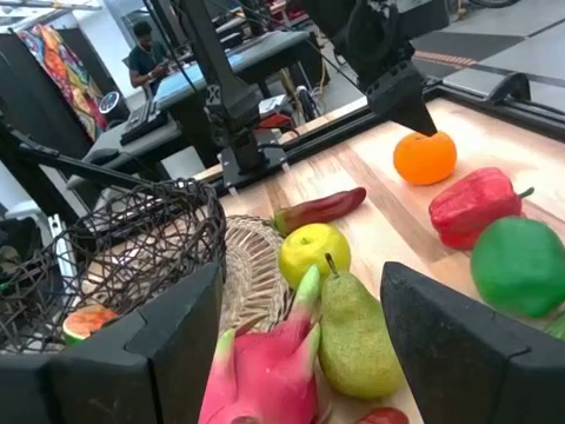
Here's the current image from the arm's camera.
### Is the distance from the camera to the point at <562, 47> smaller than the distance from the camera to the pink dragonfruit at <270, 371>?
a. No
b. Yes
a.

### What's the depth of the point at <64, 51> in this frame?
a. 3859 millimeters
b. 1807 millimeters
a.

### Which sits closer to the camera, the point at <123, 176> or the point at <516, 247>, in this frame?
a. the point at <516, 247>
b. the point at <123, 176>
a.

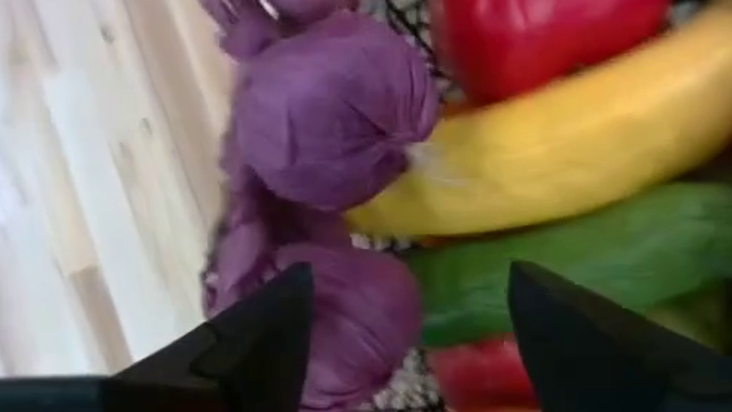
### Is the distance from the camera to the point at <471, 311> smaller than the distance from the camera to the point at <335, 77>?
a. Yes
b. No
b.

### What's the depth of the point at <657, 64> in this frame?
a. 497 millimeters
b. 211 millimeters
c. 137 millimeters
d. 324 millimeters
c.

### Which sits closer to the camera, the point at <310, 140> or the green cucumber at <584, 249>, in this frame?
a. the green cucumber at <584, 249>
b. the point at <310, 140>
b.

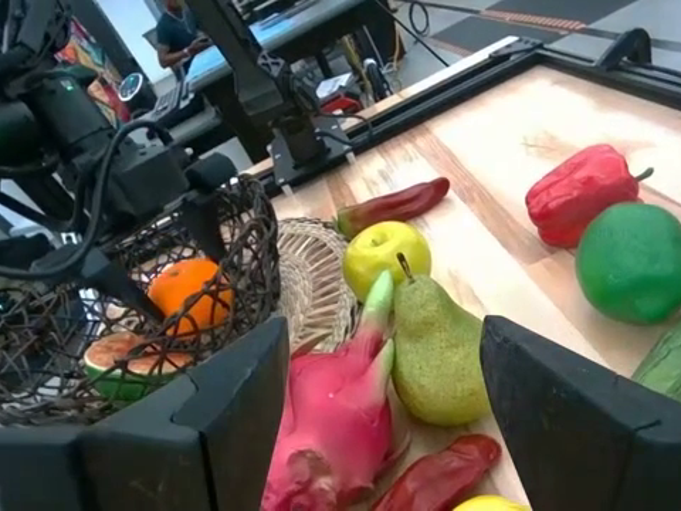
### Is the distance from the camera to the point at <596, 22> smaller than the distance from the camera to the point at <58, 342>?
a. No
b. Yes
a.

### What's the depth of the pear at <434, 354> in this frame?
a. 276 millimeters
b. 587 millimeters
a.

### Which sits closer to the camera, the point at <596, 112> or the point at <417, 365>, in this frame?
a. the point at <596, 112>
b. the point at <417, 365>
b.

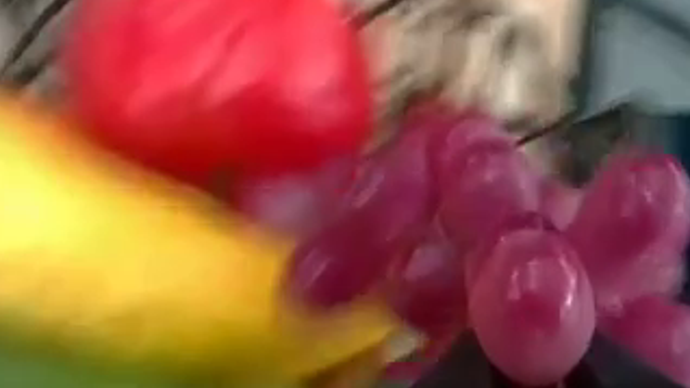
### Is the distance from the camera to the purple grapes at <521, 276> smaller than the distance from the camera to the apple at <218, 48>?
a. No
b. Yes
b.

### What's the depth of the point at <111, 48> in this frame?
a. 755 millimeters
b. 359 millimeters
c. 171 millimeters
c.

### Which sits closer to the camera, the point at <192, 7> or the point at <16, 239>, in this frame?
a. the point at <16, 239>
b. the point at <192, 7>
a.

